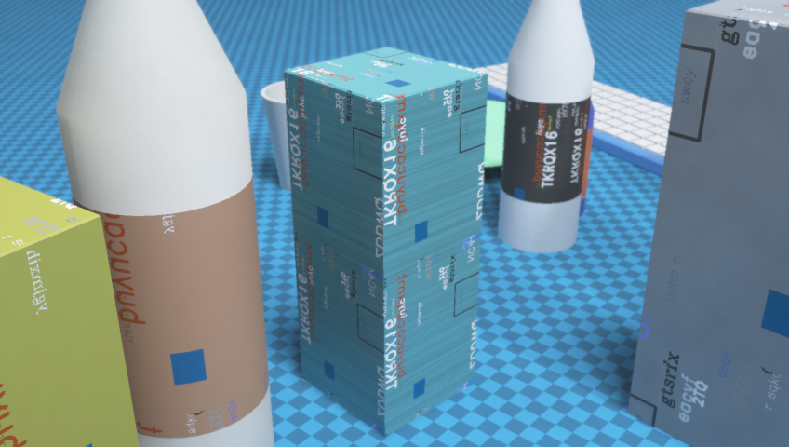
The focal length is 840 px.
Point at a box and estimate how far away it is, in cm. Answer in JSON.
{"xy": [387, 228], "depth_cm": 38.9}
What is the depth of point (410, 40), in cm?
123.1
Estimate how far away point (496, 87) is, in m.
0.96
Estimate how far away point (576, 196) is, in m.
0.62
